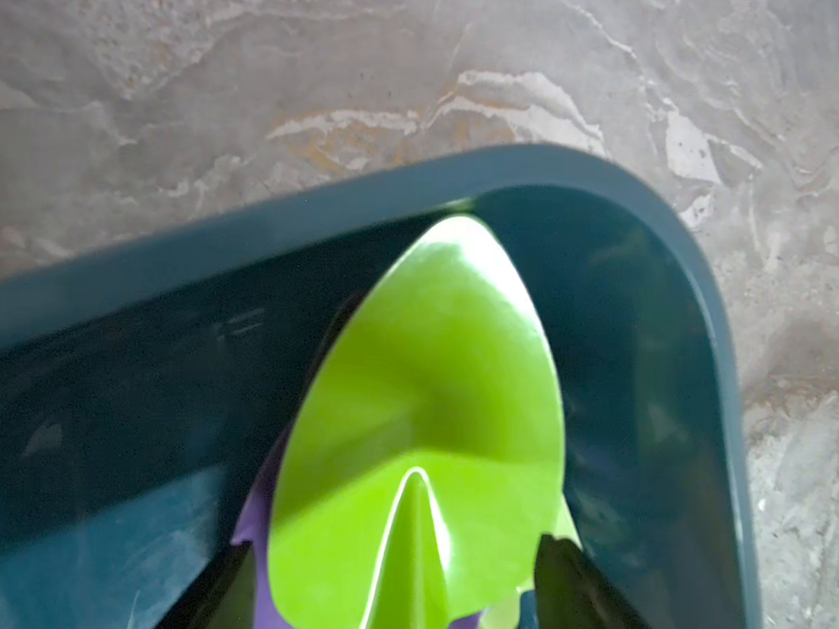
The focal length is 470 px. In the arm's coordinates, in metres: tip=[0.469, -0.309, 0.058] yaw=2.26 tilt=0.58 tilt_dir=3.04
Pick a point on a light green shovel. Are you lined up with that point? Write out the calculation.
Light green shovel: at (419, 476)
Where the gripper would land: (371, 523)
Offset right in the picture ≈ 0.011 m
Offset up in the picture ≈ 0.009 m
Picture right, in the arm's axes = (cos(yaw), sin(yaw)) = (cos(2.26), sin(2.26)) = (-0.636, 0.772)
Picture up, in the arm's axes = (-sin(yaw), cos(yaw)) = (-0.772, -0.636)
Move = offset right × picture right + offset up × picture up = 0.011 × (-0.636, 0.772) + 0.009 × (-0.772, -0.636) = (-0.014, 0.003) m
Goal = tip + move = (0.469, -0.309) + (-0.014, 0.003) = (0.455, -0.306) m
Distance to move = √((-0.014)² + 0.003²) = 0.014 m
Lined up (within 0.02 m)? 0.014 < 0.02, so yes
